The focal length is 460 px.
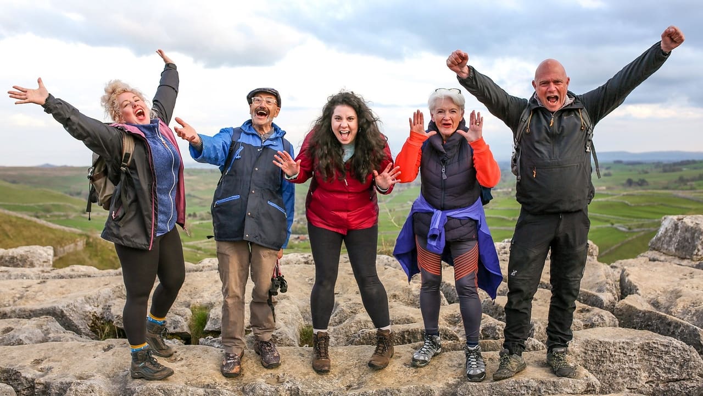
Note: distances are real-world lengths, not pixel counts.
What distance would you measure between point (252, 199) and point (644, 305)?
8.30 m

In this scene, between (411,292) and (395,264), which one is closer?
(411,292)

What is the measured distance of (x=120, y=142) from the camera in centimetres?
609

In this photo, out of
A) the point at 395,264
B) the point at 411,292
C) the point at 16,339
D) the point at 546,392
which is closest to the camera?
the point at 546,392

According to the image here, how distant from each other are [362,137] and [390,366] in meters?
3.40

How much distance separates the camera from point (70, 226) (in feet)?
110

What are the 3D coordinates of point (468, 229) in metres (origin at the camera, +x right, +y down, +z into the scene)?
(1.66, 0.44, 6.53)

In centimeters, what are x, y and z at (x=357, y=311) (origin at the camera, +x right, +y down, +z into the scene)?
(13, 248, 1012)

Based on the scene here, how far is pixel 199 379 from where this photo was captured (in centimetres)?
671

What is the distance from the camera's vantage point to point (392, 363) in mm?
6926

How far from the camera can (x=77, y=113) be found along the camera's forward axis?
5.68m

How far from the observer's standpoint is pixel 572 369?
617cm

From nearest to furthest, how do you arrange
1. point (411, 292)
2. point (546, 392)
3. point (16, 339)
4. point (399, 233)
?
point (546, 392) < point (399, 233) < point (16, 339) < point (411, 292)

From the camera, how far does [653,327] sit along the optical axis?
8.64 meters

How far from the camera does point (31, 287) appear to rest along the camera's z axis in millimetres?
12227

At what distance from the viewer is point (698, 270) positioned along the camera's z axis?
12.4 m

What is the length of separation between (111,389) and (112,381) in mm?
237

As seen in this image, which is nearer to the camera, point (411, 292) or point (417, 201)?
point (417, 201)

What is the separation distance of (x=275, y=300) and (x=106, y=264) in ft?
62.5

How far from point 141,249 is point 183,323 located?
4.04m

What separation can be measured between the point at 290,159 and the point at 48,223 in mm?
32357

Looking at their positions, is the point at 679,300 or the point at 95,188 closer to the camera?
the point at 95,188

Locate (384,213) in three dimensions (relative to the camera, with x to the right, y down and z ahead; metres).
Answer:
(1.12, 0.51, 15.55)
